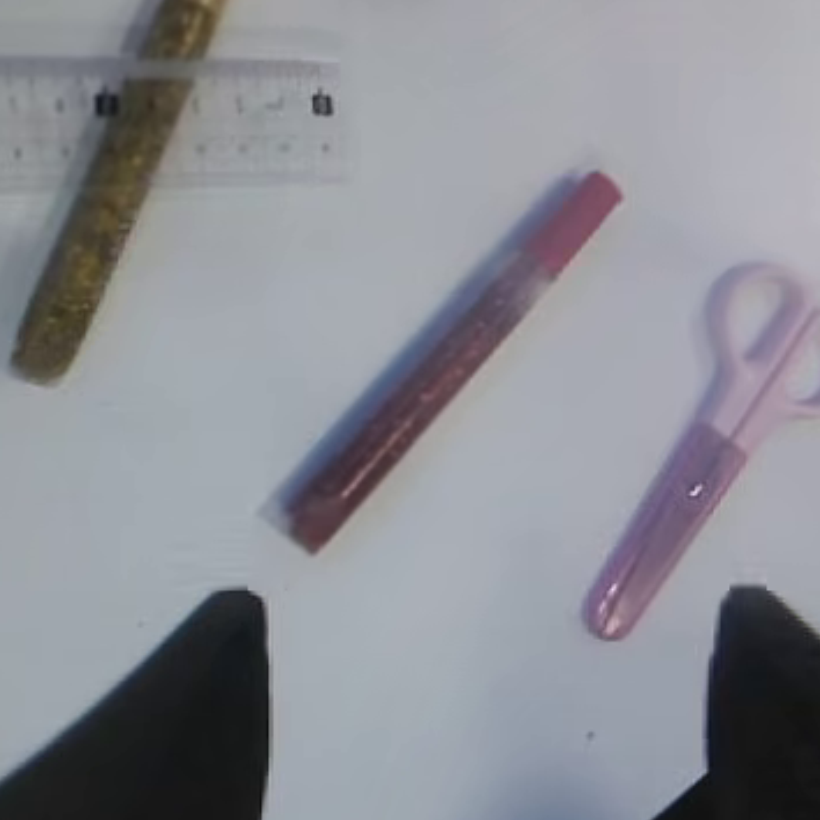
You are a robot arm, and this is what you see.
the gold glue pen at column 133, row 128 vert. offset from the gripper's centerline, wrist cam ... Up by 2.9cm.
the gold glue pen at column 133, row 128 horizontal side vs hand ... Left.
the red glue pen at column 450, row 360 distance from fingertips ... 18.0cm.
TCP advance needed to reach the gold glue pen at column 133, row 128 ... 16.6cm.
